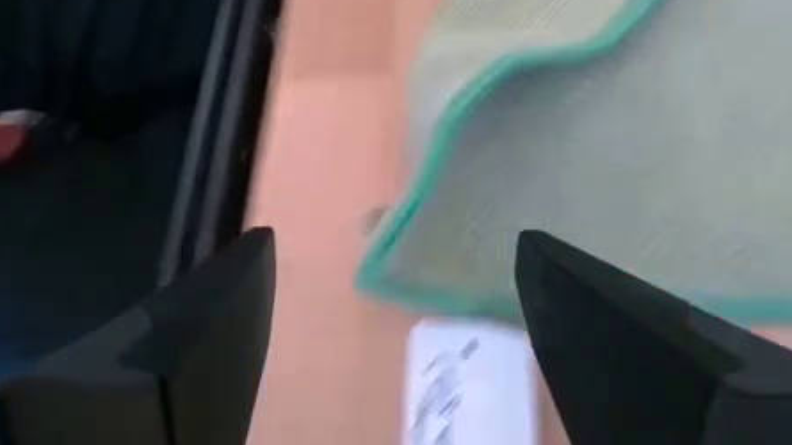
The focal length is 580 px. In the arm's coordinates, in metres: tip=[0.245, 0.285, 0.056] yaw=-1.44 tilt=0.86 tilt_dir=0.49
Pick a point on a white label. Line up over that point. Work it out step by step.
White label: pixel (465, 388)
Where the gripper would land: (477, 309)
Offset right in the picture ~ -0.005 m
Offset up in the picture ~ -0.022 m
Picture right, in the arm's axes = (cos(yaw), sin(yaw)) = (cos(-1.44), sin(-1.44)) = (0.130, -0.991)
Picture up, in the arm's axes = (-sin(yaw), cos(yaw)) = (0.991, 0.130)
Move = offset right * picture right + offset up * picture up = -0.005 * (0.130, -0.991) + (-0.022) * (0.991, 0.130) = (-0.022, 0.002) m
Target = tip + move = (0.245, 0.285) + (-0.022, 0.002) = (0.223, 0.287) m
Distance to move = sqrt((-0.022)**2 + 0.002**2) = 0.022 m
Lined up before moving (within 0.02 m)? 0.022 >= 0.02, so no
